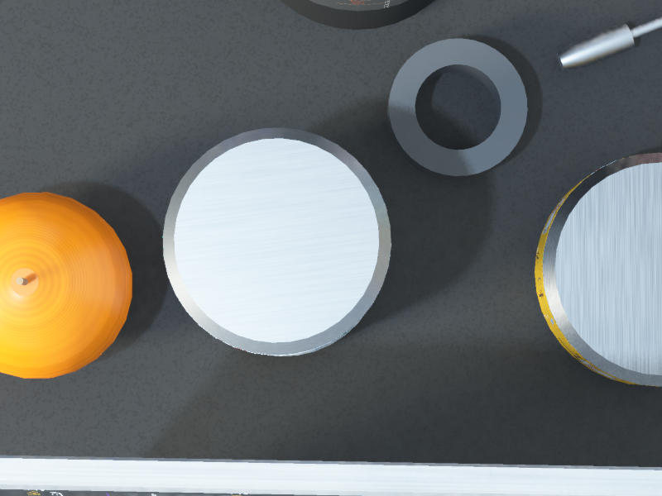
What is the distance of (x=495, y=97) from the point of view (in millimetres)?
721

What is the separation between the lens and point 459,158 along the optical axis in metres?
0.707

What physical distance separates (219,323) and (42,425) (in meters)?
0.137

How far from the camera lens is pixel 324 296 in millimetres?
613

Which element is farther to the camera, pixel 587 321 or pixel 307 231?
pixel 587 321

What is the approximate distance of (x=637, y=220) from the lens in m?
0.689

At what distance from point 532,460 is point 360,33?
0.574 ft

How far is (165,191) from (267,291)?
0.411ft

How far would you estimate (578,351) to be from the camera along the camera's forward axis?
2.265 feet

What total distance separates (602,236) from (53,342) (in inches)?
7.87

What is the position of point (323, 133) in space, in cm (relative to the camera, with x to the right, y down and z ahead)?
(-0.3, -4.4, 72.6)

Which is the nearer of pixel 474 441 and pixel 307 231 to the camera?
pixel 307 231

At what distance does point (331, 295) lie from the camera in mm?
613

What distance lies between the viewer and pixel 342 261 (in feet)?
2.012

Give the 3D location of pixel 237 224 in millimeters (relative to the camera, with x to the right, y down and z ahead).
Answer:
(-30, -8, 614)

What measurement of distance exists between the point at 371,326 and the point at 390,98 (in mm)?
86

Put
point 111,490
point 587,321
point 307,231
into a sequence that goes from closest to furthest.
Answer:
point 111,490 → point 307,231 → point 587,321

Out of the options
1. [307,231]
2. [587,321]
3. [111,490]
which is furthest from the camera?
[587,321]

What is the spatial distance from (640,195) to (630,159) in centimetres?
1.4

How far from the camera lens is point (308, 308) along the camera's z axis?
2.009 feet

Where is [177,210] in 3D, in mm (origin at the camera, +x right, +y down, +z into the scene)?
(-49, -12, 615)

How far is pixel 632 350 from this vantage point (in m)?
0.687
